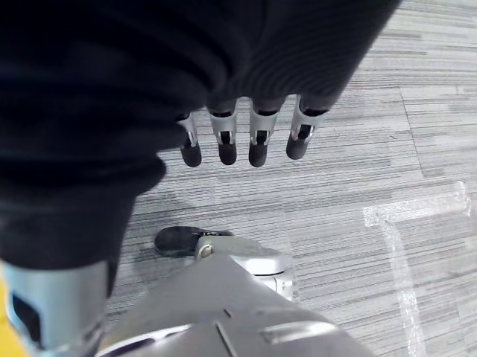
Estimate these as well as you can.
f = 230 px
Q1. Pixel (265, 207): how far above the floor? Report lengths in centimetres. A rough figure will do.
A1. 0 centimetres

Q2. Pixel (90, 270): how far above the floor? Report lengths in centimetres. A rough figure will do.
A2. 53 centimetres

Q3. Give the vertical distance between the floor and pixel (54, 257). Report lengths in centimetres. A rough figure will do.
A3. 53 centimetres

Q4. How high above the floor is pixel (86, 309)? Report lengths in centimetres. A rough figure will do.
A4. 52 centimetres

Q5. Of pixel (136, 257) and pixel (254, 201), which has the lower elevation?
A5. Pixel (254, 201)

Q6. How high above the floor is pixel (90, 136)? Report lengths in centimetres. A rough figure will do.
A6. 54 centimetres

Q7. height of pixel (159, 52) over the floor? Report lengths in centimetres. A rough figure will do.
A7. 55 centimetres

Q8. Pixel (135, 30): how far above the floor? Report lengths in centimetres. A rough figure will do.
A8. 56 centimetres

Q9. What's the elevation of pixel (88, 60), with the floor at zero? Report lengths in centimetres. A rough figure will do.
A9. 55 centimetres

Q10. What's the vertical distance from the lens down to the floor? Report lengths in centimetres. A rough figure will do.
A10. 60 centimetres

